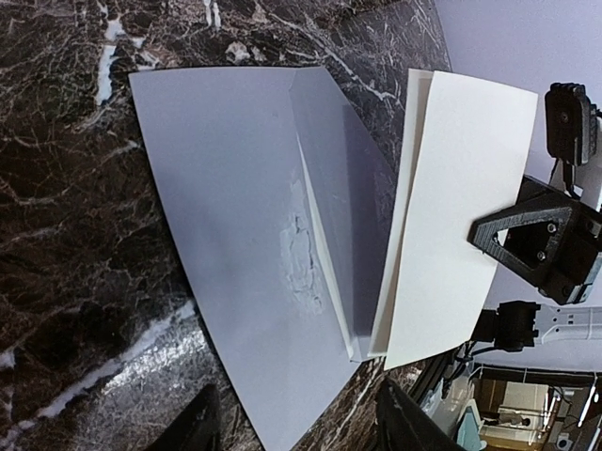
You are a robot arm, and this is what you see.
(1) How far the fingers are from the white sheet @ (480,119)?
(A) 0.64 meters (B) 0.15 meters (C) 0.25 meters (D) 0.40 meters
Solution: B
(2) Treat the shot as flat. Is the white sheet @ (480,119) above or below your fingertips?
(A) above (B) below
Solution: A
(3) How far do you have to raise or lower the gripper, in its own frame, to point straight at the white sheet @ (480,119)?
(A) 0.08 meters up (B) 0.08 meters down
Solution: A
